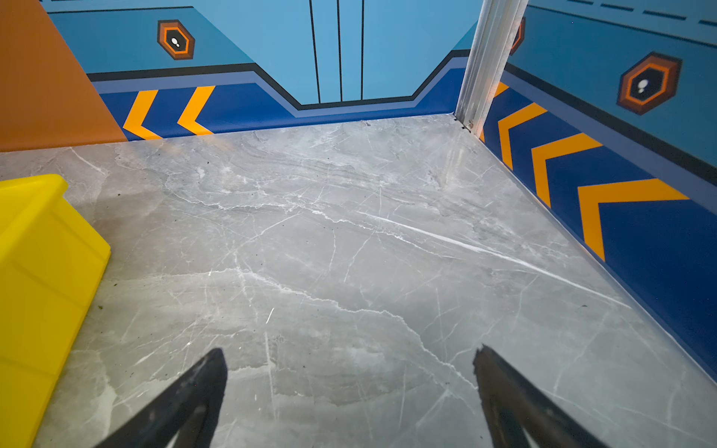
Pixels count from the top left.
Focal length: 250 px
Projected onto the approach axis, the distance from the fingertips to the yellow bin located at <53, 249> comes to 8.4 centimeters.
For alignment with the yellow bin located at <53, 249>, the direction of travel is left.
